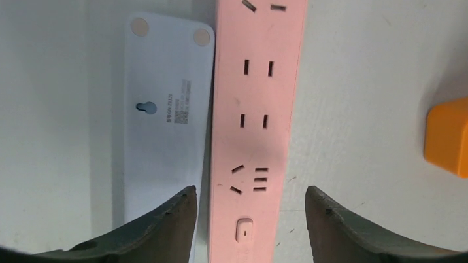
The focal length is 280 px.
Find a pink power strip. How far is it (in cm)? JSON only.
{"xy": [260, 24], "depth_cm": 13.6}
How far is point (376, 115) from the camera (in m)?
0.20
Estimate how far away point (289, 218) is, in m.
0.22
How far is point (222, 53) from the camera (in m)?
0.14
